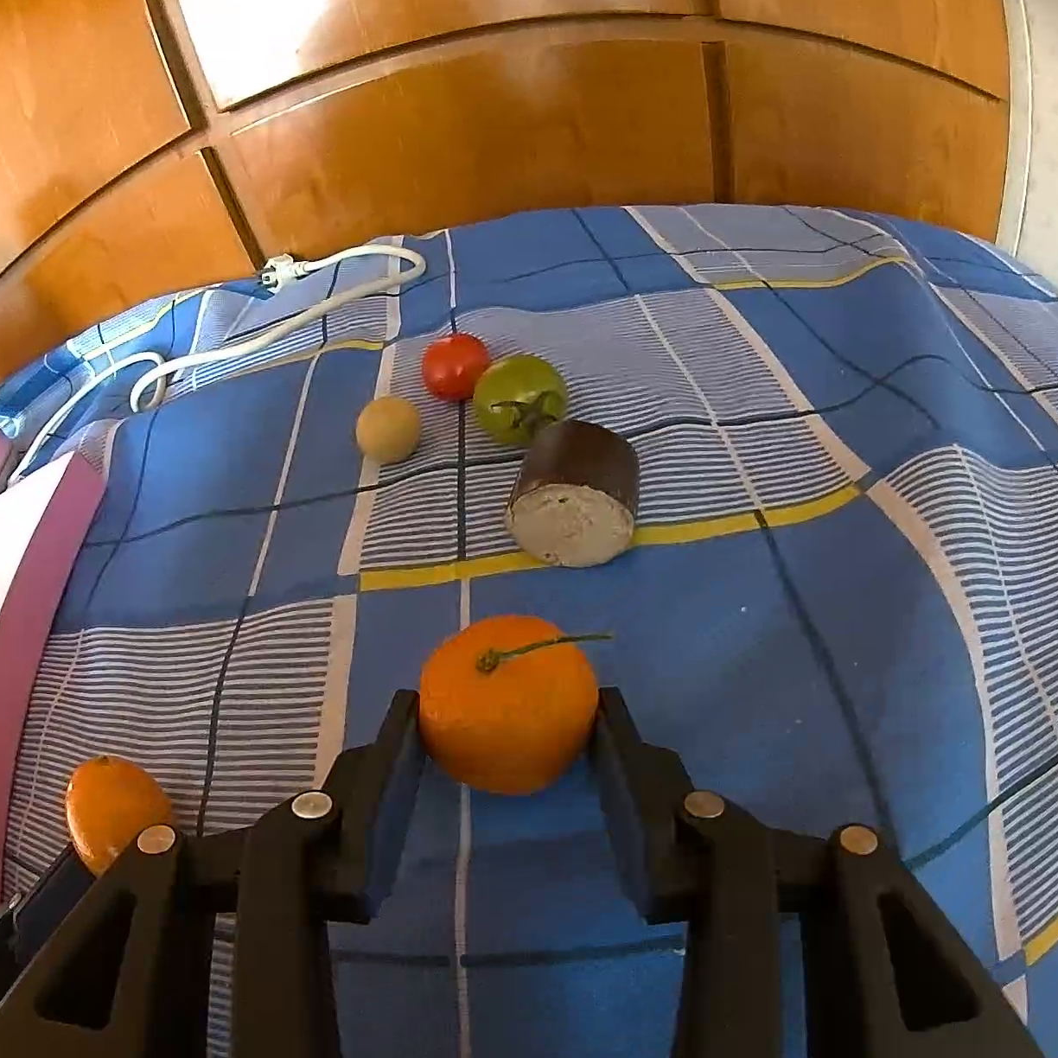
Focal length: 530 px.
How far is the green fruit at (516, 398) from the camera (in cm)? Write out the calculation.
Physical size ≈ 3.2 cm
Edge pixels: (481, 425), (555, 369)
Size in the image = sqrt((555 - 481)^2 + (425 - 369)^2) = 93 px
Distance = focal length * physical size / size in the image = 530 * 3.2 / 93 = 18.2 cm
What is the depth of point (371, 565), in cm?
16.9
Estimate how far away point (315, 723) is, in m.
0.136
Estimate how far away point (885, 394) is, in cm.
16.1
